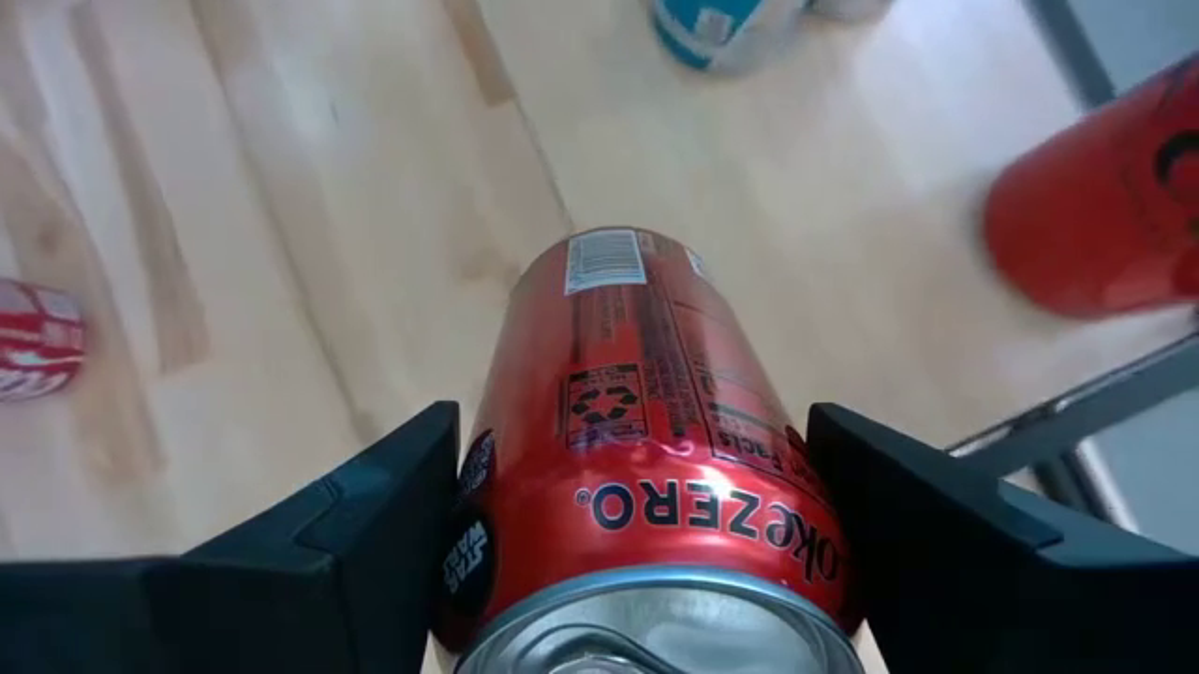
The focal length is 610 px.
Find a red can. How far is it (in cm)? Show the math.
Location: (40, 311)
Opposite edges: (42, 287), (42, 394)
Size in the image = 394 - 287 = 107 px
True size: about 5.6 cm
Distance = focal length * true size / size in the image = 610 * 5.6 / 107 = 31.9 cm
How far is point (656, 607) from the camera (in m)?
0.068
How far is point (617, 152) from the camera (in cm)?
22.0
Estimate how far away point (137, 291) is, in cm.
34.6
